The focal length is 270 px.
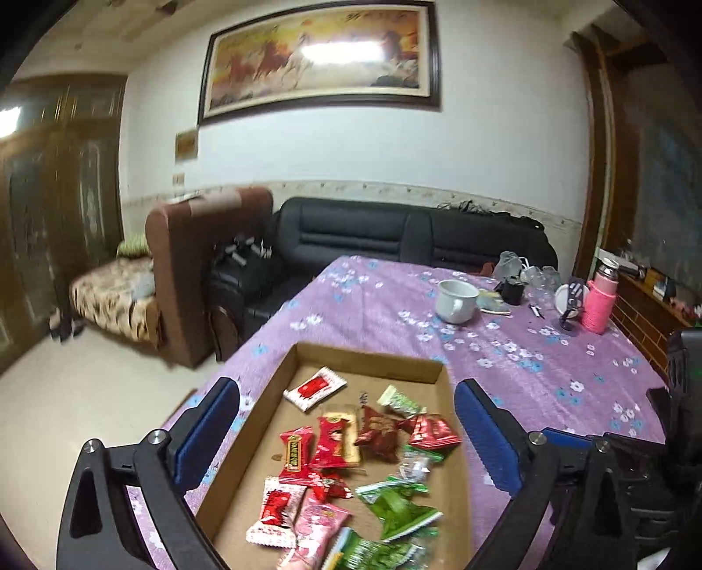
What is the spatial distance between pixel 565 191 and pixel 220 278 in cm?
230.6

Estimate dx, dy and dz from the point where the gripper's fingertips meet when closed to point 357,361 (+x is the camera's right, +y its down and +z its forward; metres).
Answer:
(0.014, 0.044, 0.224)

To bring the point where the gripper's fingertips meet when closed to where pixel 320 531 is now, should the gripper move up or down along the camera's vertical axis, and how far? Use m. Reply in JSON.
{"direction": "down", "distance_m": 0.143}

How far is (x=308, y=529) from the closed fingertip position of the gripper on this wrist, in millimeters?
147

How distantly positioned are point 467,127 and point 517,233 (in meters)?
0.766

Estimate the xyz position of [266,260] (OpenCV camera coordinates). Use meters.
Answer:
(-0.459, -0.239, 1.492)

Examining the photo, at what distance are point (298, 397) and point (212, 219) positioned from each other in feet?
4.214

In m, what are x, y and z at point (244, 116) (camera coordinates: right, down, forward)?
(-0.794, -1.436, 1.613)

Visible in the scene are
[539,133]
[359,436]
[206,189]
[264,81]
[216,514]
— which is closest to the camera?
[216,514]

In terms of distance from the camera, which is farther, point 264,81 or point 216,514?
point 264,81

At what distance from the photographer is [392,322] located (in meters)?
0.487

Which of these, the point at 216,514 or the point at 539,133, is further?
the point at 539,133

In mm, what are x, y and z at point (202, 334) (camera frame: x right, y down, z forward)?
(-818, 183, 1371)

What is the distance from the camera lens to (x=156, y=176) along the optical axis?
1.985 m

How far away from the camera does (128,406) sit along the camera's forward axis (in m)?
1.005

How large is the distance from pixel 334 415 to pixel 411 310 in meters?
0.319

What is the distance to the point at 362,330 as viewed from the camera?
45.7cm

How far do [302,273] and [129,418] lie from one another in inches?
51.98

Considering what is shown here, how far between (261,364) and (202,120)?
2375 millimetres

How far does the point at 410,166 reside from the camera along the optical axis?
5.173 ft

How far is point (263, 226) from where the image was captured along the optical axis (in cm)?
176.9

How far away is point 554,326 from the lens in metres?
0.496

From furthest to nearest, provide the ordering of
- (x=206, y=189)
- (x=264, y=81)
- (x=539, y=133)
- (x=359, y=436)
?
1. (x=206, y=189)
2. (x=264, y=81)
3. (x=539, y=133)
4. (x=359, y=436)

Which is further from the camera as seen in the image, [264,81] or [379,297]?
[264,81]

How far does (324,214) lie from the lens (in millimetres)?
1615

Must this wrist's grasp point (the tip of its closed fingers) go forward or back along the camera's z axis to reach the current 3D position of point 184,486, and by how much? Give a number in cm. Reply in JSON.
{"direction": "back", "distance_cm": 7.8}

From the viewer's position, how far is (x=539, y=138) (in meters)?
1.234
